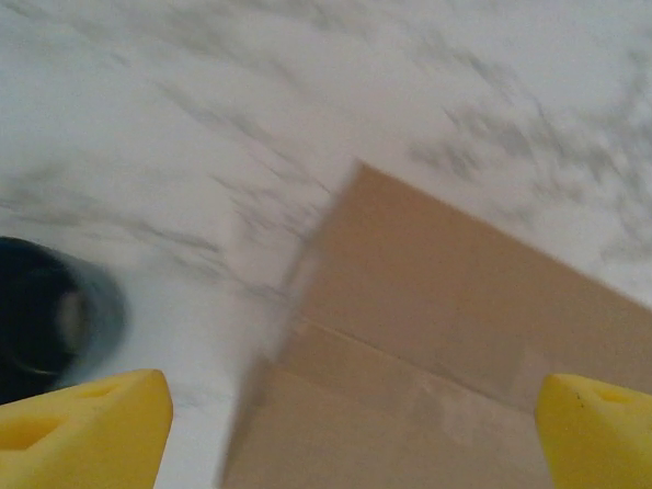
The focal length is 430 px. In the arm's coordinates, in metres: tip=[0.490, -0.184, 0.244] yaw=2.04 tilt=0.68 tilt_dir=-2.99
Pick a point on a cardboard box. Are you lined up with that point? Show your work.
Cardboard box: at (390, 417)
Spot straight below the gripper: (312, 364)
Error right in the picture ≈ 0.030 m
Error up in the picture ≈ -0.020 m
Picture right, in the arm's axes = (cos(yaw), sin(yaw)) = (cos(2.04), sin(2.04)) = (-0.452, 0.892)
Picture up, in the arm's axes = (-sin(yaw), cos(yaw)) = (-0.892, -0.452)
Move = error right · picture right + error up · picture up = 0.030 · (-0.452, 0.892) + (-0.020) · (-0.892, -0.452) = (0.004, 0.036) m
Goal = tip + move = (0.490, -0.184) + (0.004, 0.036) = (0.494, -0.148) m
Distance to move = √(0.004² + 0.036²) = 0.036 m
Lined up (within 0.02 m)? 0.036 ≥ 0.02, so no
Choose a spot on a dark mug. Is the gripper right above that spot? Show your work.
Dark mug: at (61, 306)
Spot straight below the gripper: (312, 364)
Error right in the picture ≈ -0.146 m
Error up in the picture ≈ 0.021 m
Picture right, in the arm's axes = (cos(yaw), sin(yaw)) = (cos(2.04), sin(2.04)) = (-0.452, 0.892)
Picture up, in the arm's axes = (-sin(yaw), cos(yaw)) = (-0.892, -0.452)
Move = error right · picture right + error up · picture up = -0.146 · (-0.452, 0.892) + 0.021 · (-0.892, -0.452) = (0.047, -0.140) m
Goal = tip + move = (0.490, -0.184) + (0.047, -0.140) = (0.537, -0.324) m
Distance to move = √(0.047² + (-0.140)²) = 0.148 m
Lined up (within 0.02 m)? 0.148 ≥ 0.02, so no
